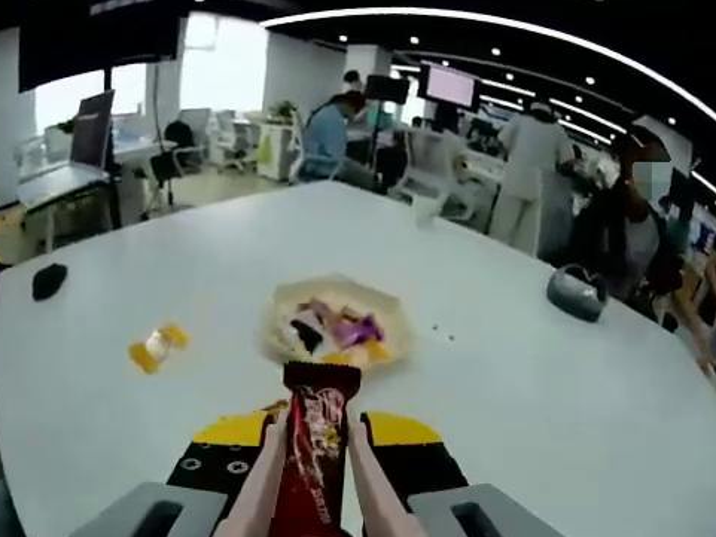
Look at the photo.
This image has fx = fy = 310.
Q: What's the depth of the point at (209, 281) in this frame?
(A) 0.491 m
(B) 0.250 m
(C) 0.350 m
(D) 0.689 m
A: A
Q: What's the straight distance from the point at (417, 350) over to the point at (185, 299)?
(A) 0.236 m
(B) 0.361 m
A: B
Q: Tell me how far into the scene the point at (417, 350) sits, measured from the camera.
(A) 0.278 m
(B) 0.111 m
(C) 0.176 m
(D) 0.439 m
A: D
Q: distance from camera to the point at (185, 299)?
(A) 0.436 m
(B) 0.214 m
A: A
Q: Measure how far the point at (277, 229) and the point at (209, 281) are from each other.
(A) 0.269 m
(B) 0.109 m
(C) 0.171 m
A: A
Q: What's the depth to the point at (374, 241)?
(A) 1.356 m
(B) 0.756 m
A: B
